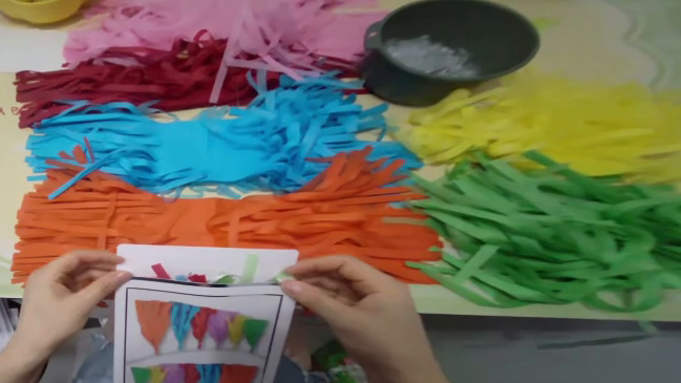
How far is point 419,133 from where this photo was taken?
0.562 meters

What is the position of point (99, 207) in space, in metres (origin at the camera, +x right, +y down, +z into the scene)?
(-0.234, 0.004, 0.340)

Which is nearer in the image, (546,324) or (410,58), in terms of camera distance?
(410,58)

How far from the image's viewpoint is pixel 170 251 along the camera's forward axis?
266 millimetres

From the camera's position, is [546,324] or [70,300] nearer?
[70,300]

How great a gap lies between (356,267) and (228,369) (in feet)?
0.532

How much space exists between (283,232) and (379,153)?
0.184 metres

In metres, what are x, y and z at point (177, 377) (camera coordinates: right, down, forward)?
(-0.111, 0.224, 0.271)

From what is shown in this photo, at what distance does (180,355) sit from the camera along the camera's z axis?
0.870 feet

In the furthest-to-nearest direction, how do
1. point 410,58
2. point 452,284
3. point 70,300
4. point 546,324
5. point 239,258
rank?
1. point 546,324
2. point 410,58
3. point 452,284
4. point 239,258
5. point 70,300

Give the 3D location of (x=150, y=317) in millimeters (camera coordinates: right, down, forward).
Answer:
(-128, 136, 253)

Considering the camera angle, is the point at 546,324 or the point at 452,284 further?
the point at 546,324

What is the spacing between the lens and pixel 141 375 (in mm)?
258

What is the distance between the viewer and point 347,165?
0.479 m

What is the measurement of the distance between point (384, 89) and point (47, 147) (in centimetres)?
43.9

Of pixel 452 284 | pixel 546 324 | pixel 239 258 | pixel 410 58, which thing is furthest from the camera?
pixel 546 324

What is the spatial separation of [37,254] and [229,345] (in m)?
0.246

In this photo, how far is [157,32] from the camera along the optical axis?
19.48 inches

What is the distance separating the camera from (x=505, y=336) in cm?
101.3

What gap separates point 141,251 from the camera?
258 mm

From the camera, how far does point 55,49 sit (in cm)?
46.8

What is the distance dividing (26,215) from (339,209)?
35.8 cm

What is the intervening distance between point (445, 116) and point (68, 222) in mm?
459
